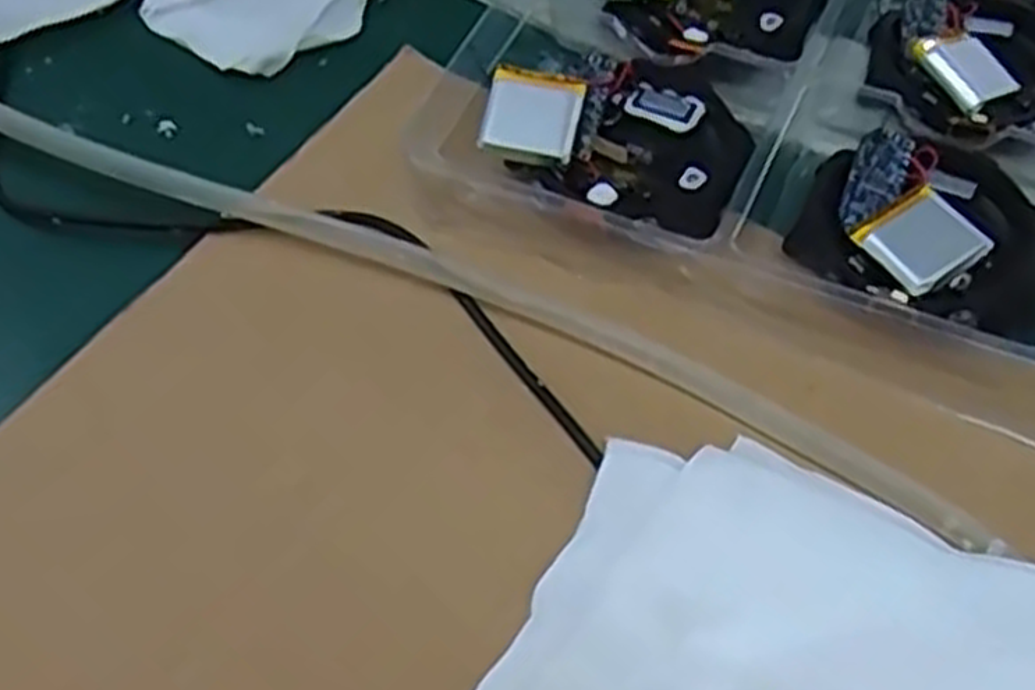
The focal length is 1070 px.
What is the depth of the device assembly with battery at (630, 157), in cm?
25.2
